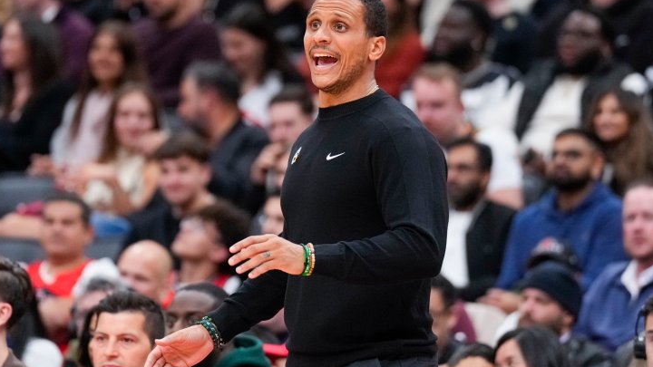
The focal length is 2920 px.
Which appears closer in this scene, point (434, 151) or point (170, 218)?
point (434, 151)

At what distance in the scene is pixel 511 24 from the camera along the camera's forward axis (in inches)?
857

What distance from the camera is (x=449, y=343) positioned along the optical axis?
46.2 feet

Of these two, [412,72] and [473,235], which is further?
[412,72]

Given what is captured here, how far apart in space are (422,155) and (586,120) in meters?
10.2

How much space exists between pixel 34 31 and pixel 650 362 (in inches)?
442

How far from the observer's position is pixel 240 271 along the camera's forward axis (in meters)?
7.18

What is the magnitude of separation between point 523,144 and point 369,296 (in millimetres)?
11844

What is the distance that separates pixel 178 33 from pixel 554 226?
21.4 feet

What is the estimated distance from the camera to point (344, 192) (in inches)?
304

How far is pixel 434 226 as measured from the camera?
7.51 m

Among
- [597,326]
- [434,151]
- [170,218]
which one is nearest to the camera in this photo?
[434,151]

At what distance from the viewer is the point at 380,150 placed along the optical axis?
7645 mm

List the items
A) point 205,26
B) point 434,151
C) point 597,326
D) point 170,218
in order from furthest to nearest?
point 205,26
point 170,218
point 597,326
point 434,151

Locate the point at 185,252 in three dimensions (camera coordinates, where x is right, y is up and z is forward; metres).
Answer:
(-0.79, -0.39, 16.29)

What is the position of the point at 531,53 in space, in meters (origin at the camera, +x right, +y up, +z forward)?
(1.52, 0.96, 21.60)

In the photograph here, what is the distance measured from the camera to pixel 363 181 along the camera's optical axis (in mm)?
7684

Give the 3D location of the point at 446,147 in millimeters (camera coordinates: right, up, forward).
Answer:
(735, 222, 17848)

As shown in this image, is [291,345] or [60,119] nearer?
[291,345]

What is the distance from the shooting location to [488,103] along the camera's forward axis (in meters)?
19.9

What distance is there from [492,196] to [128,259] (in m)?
3.32

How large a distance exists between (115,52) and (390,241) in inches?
524

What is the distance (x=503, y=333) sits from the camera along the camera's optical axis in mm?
12496
